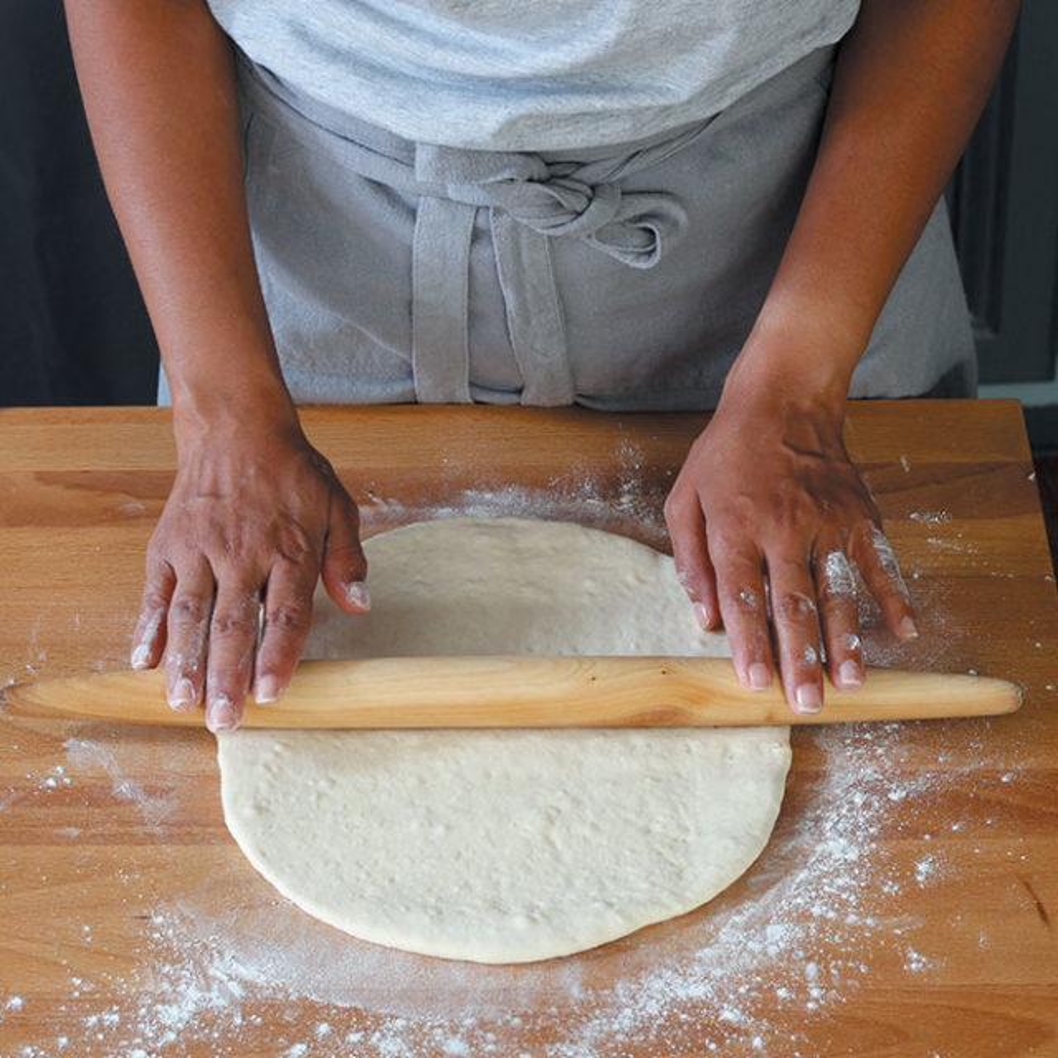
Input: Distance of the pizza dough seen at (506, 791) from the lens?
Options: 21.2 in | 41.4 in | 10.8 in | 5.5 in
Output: 41.4 in
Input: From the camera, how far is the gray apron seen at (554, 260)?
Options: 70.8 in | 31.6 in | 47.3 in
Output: 47.3 in
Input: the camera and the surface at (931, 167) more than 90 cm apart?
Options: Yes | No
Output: Yes
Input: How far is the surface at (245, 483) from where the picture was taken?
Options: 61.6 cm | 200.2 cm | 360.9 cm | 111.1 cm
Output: 111.1 cm
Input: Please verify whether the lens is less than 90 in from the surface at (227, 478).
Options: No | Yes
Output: Yes
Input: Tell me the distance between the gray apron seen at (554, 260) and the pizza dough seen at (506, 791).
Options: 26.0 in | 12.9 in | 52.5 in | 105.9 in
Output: 12.9 in
